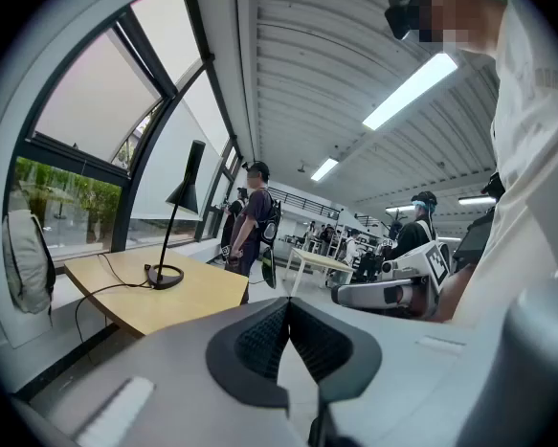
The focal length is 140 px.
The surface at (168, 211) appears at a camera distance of 158.9 cm.
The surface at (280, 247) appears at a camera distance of 448.0 cm.
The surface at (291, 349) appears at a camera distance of 120.5 cm.
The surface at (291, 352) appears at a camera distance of 117.3 cm.
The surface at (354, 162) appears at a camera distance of 277.4 cm.
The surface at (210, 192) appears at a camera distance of 255.3 cm.
